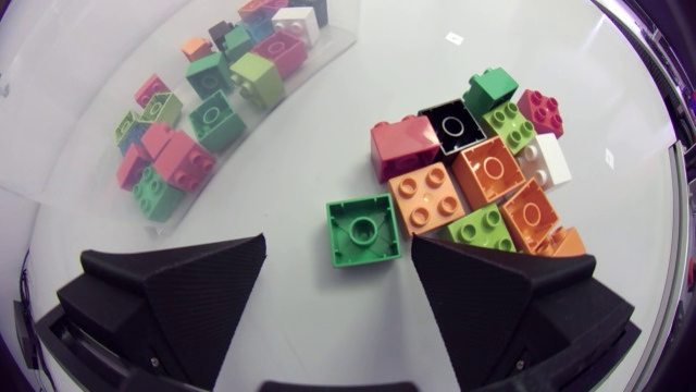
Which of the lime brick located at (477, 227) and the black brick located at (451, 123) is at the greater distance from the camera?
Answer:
The black brick
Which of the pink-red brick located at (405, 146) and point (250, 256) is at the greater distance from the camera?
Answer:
The pink-red brick located at (405, 146)
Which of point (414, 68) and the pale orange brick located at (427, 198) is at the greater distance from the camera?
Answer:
Point (414, 68)
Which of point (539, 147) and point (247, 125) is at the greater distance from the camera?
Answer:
Point (247, 125)
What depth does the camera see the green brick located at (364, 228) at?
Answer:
12 centimeters
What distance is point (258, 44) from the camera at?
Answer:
12 centimeters
